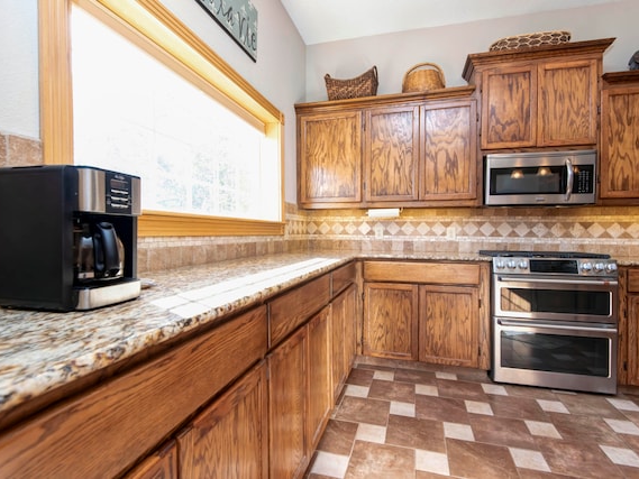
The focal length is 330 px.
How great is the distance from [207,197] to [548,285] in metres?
2.33

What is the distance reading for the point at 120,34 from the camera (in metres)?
1.32

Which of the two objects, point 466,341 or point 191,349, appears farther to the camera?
point 466,341

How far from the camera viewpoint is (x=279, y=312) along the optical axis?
112cm

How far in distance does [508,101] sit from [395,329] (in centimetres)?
198

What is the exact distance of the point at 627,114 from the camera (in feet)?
7.81

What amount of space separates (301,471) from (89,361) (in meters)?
1.22

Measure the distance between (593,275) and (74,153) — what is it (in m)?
2.94

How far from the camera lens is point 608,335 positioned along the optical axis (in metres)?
2.17

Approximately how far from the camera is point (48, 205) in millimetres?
651

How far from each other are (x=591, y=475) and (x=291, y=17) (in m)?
3.60

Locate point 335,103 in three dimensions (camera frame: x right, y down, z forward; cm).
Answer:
(14, -122, 292)

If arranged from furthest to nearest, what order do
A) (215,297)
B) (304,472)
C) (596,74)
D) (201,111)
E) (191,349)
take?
(596,74) > (201,111) > (304,472) > (215,297) > (191,349)

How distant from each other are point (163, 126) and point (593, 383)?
10.1 ft

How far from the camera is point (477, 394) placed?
2.21 m

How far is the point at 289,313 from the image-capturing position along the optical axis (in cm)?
121

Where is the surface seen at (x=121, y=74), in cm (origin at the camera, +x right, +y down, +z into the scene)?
(-83, -70, 137)

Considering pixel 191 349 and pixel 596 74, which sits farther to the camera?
pixel 596 74

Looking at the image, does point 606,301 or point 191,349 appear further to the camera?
point 606,301

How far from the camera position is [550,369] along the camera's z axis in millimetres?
2259

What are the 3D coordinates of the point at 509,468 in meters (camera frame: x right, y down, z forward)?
(0.87, 1.05, 1.50)

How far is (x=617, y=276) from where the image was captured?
2.16m

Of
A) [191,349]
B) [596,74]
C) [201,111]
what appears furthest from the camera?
[596,74]
